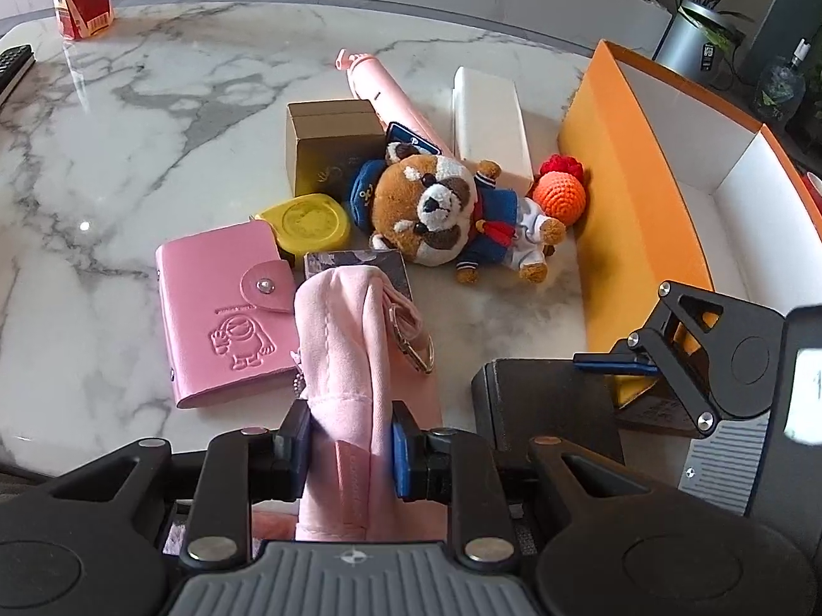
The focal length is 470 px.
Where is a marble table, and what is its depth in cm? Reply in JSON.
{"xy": [98, 142], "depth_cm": 33.6}
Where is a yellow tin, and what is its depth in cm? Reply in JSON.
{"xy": [310, 222], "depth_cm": 28.2}
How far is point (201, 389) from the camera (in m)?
0.217
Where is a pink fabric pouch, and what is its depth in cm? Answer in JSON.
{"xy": [344, 344], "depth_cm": 13.9}
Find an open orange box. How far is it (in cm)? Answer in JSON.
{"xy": [635, 180], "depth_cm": 24.0}
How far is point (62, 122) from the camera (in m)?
0.349
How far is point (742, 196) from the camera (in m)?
0.328
